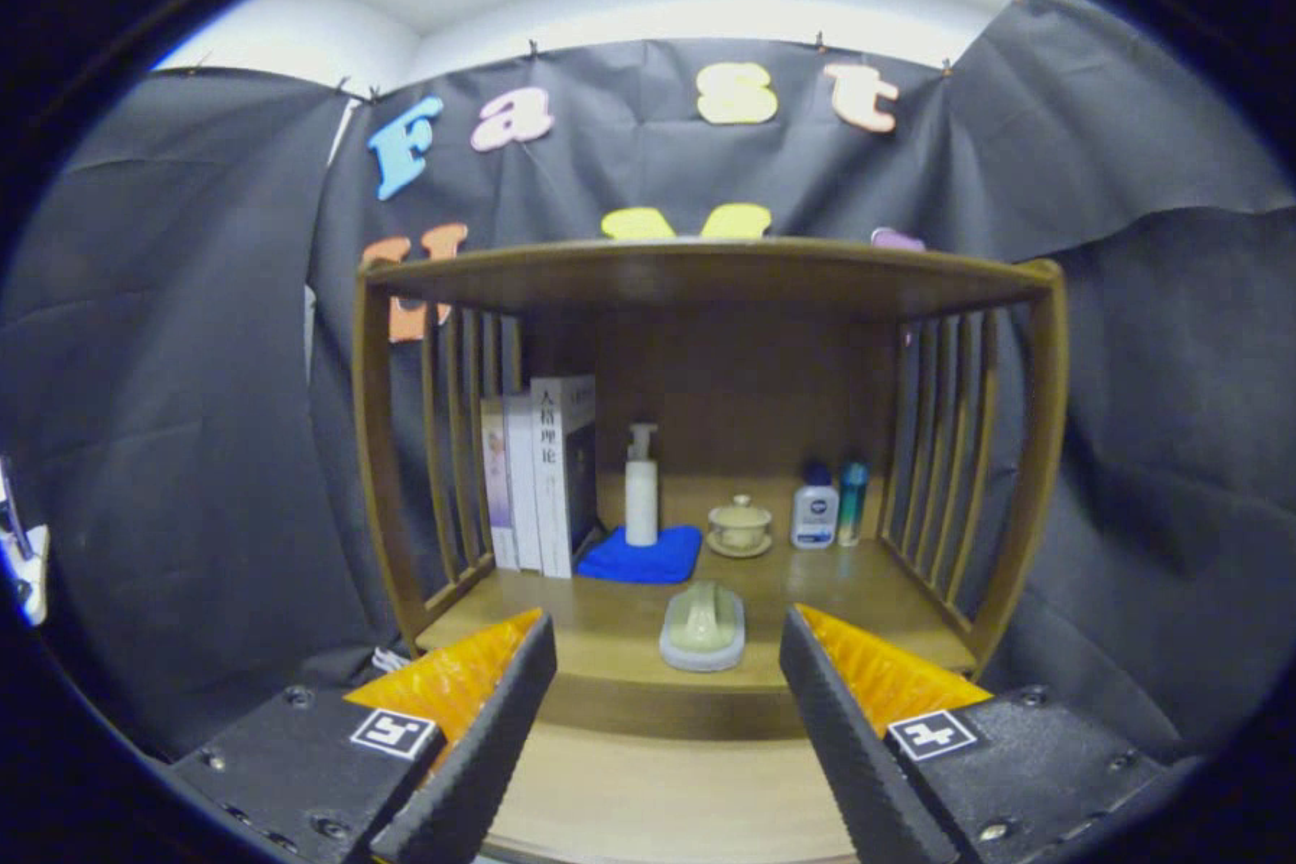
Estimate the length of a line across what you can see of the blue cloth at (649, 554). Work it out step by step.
Real size ~ 13.9 cm
Endpoints: (585, 554), (697, 554)
Apparent size = 697 - 585 = 112 px
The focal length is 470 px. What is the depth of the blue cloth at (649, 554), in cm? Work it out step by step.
Depth = focal length * real size / apparent size = 470 * 13.9 / 112 = 58.3 cm
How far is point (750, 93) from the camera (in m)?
0.810
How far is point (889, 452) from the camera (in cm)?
61.2
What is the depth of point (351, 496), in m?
1.005
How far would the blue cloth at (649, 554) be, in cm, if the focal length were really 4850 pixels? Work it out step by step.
Depth = focal length * real size / apparent size = 4850 * 13.9 / 112 = 601.9 cm
